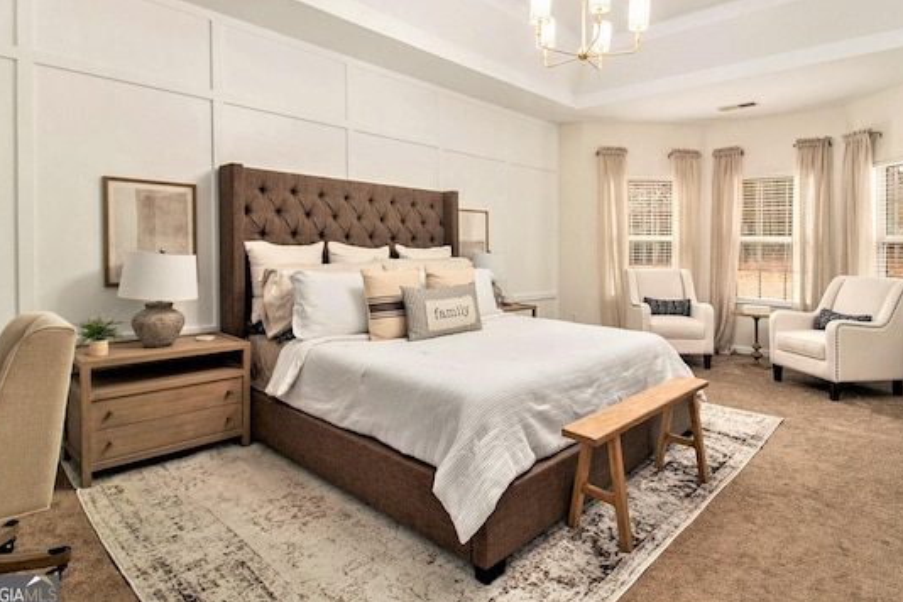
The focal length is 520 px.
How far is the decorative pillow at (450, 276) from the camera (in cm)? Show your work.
Opposite edges: (425, 276), (475, 276)
Physical size ≈ 32.5 cm
Apparent size = 475 − 425 = 50 px
Distance from the camera = focal length × physical size ÷ apparent size = 520 × 32.5 ÷ 50 = 338.0 cm
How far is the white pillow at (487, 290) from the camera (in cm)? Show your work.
Opposite edges: (480, 268), (491, 315)
Physical size ≈ 35.2 cm
Apparent size = √((491 − 480)² + (315 − 268)²) = 48 px
Distance from the camera = focal length × physical size ÷ apparent size = 520 × 35.2 ÷ 48 = 381.3 cm
